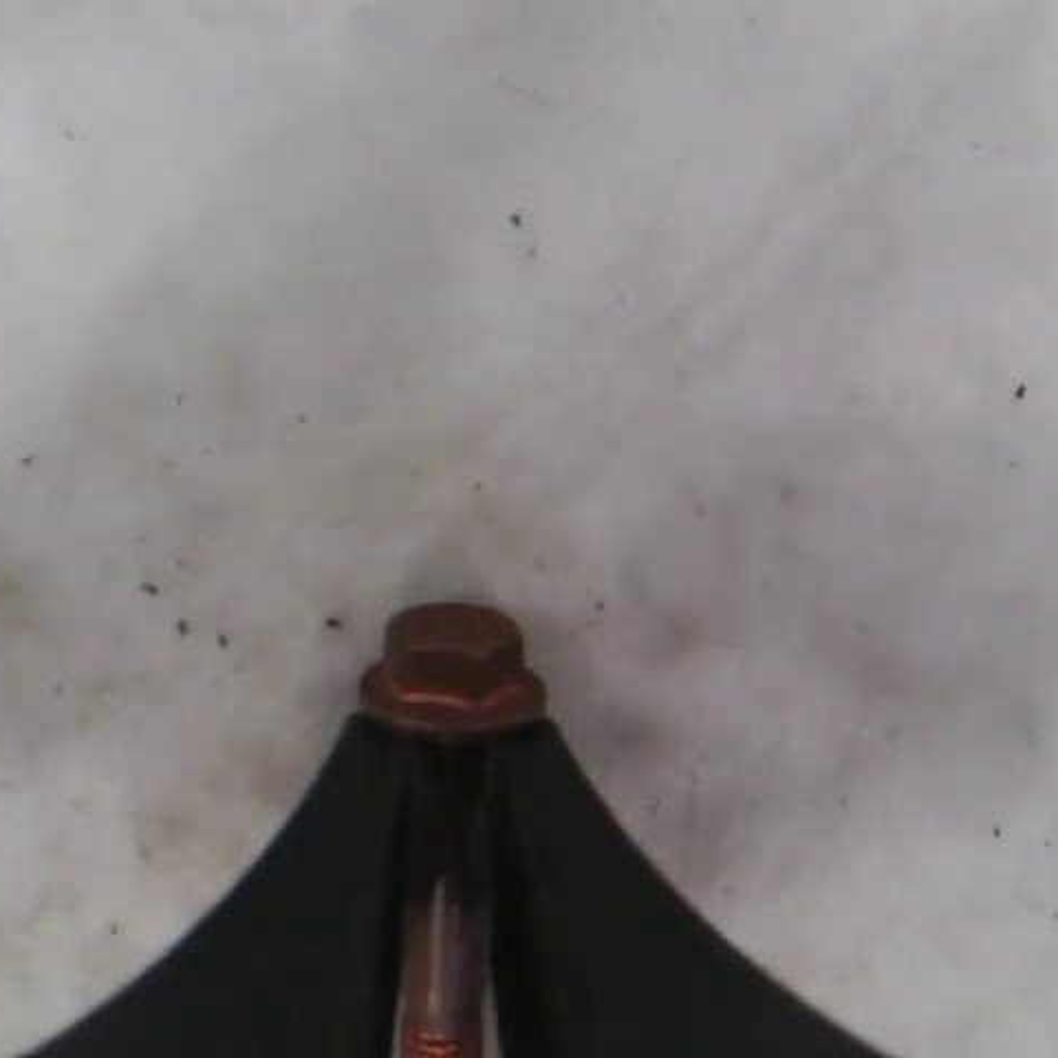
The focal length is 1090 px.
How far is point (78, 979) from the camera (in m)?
0.130
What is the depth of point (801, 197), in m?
0.123
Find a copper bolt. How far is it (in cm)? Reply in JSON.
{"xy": [450, 668], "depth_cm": 11.5}
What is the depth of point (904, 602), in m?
0.133
